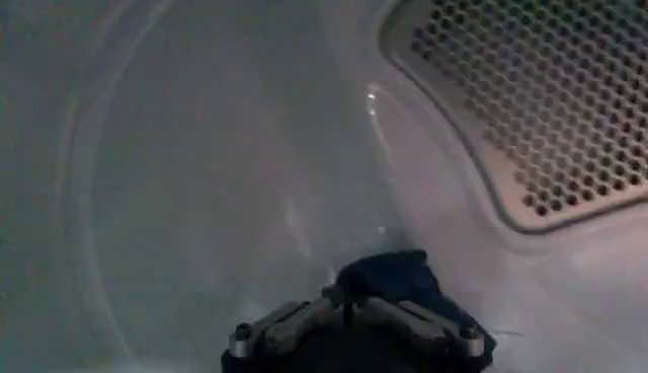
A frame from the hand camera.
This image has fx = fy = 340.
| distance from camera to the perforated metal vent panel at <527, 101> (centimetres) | 20 |
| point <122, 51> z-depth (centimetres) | 25 |
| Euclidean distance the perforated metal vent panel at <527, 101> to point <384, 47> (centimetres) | 10 |
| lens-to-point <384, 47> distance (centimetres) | 22 |
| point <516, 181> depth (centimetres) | 21 |
